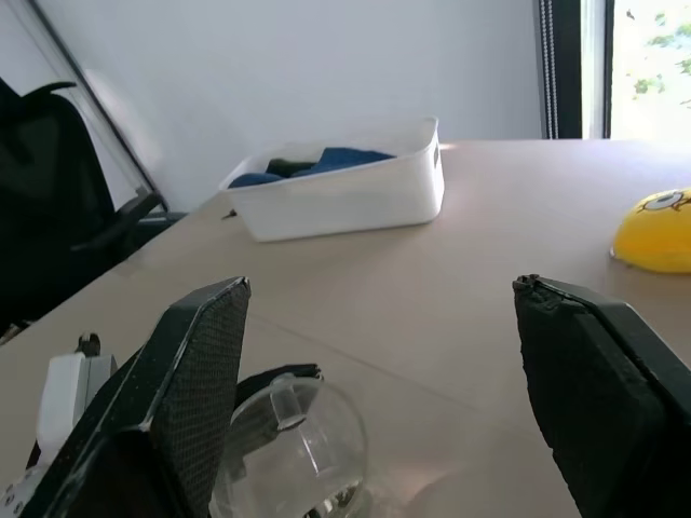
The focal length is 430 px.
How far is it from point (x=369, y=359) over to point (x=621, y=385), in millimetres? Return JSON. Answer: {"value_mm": 279}
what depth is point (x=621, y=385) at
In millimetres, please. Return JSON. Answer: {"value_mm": 62}
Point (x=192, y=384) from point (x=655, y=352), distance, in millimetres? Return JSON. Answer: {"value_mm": 70}
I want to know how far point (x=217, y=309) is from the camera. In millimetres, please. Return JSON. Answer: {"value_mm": 80}
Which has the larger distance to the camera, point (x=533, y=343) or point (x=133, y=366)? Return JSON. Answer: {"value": "point (x=533, y=343)"}
